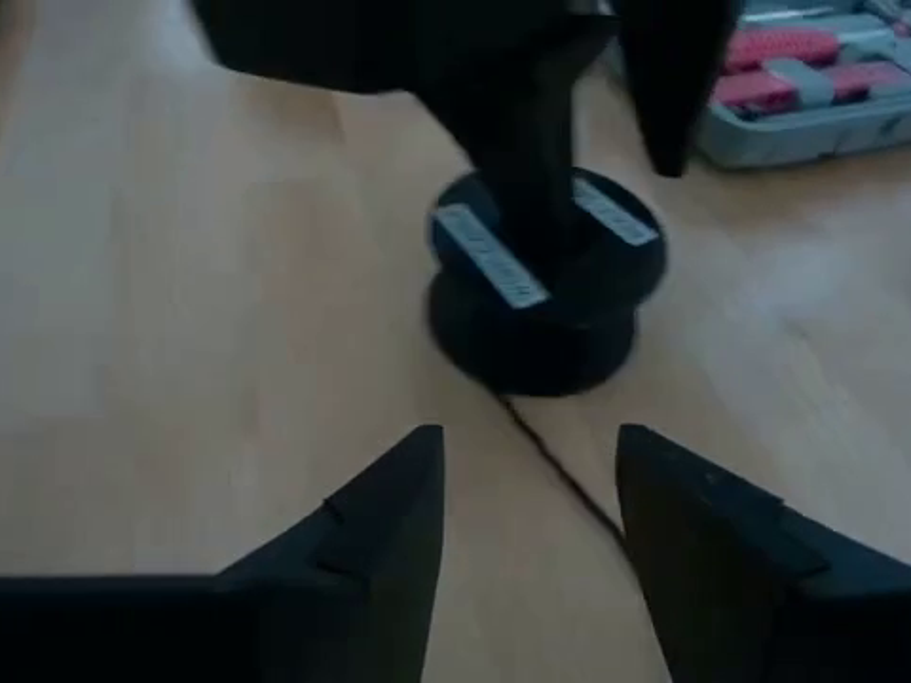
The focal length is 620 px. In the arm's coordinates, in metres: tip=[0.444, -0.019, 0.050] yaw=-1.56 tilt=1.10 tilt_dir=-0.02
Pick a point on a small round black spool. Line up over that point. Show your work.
Small round black spool: at (541, 350)
Spot straight below the gripper: (503, 565)
Offset right in the image: about 0.012 m
Offset up in the image: about 0.057 m
Image right, in the arm's axes = (cos(yaw), sin(yaw)) = (cos(-1.56), sin(-1.56)) = (0.011, -1.000)
Image up, in the arm's axes = (-sin(yaw), cos(yaw)) = (1.000, 0.011)
Move = offset right * image right + offset up * image up = 0.012 * (0.011, -1.000) + 0.057 * (1.000, 0.011) = (0.057, -0.011) m
Target = tip + move = (0.444, -0.019) + (0.057, -0.011) = (0.501, -0.030) m
Length of the move = sqrt(0.057^2 + (-0.011)^2) = 0.058 m
Lined up to begin with (within 0.02 m)? 0.058 >= 0.02, so no
